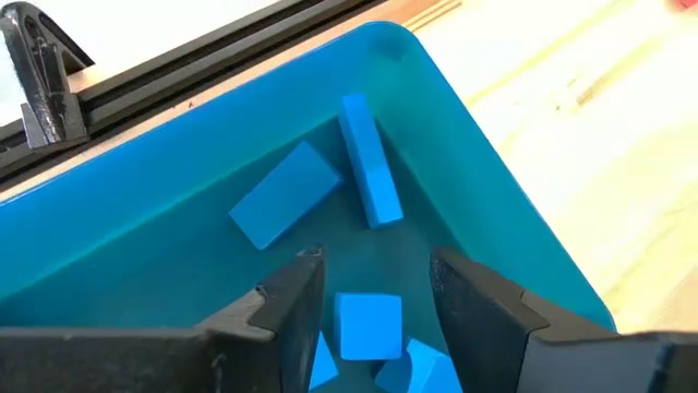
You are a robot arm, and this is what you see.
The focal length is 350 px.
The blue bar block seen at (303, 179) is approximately 29 millimeters in width.
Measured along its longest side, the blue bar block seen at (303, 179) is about 60 millimeters.
